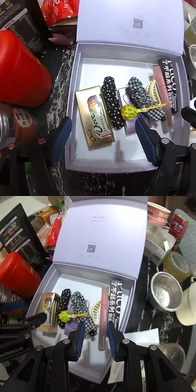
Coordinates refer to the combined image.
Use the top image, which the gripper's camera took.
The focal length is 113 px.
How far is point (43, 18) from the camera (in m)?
0.178
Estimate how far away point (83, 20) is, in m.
0.177
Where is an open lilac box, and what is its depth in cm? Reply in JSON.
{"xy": [73, 96], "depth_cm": 19.0}
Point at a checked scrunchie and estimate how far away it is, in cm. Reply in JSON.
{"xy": [139, 95], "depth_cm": 18.1}
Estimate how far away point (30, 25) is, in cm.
16.3
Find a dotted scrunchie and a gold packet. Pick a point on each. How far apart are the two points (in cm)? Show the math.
Dotted scrunchie: pixel (112, 98), depth: about 20.2 cm
Gold packet: pixel (95, 117), depth: about 17.7 cm
Offset in the image plane: about 4.0 cm
Depth offset = 20.2 - 17.7 = 2.5 cm
Distance = sqrt(offset in the image plane^2 + depth offset^2) = sqrt(4.0^2 + 2.5^2) = 4.7 cm
